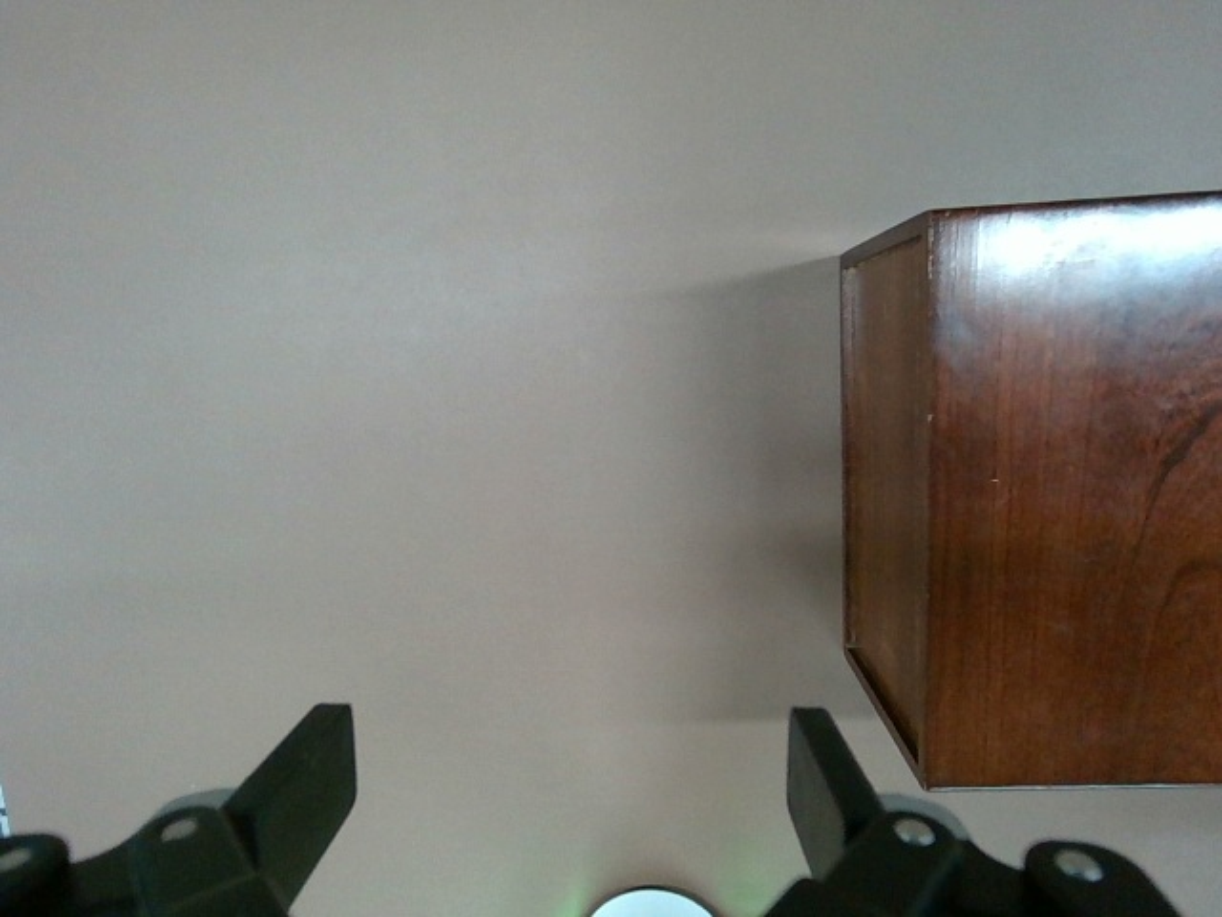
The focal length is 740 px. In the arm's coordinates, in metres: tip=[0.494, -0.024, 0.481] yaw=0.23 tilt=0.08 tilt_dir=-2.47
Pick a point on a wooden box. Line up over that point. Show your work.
Wooden box: pixel (1033, 344)
Where the gripper would land: (645, 470)
Gap right in the image ≈ 0.224 m
Gap up in the image ≈ 0.096 m
Image right, in the arm's axes = (cos(yaw), sin(yaw)) = (cos(0.23), sin(0.23)) = (0.974, 0.228)
Image up, in the arm's axes = (-sin(yaw), cos(yaw)) = (-0.228, 0.974)
Move = gap right × image right + gap up × image up = 0.224 × (0.974, 0.228) + 0.096 × (-0.228, 0.974) = (0.196, 0.145) m
New position = tip + move = (0.494, -0.024) + (0.196, 0.145) = (0.690, 0.121) m
Distance to move = √(0.196² + 0.145²) = 0.244 m
Lined up before moving (within 0.02 m)? 0.244 ≥ 0.02, so no
